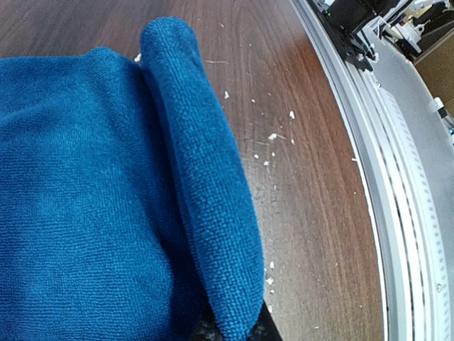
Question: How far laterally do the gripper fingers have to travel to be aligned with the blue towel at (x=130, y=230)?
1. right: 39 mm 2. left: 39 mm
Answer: 2. left: 39 mm

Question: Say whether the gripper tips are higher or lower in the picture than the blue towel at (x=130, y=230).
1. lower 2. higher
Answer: 1. lower

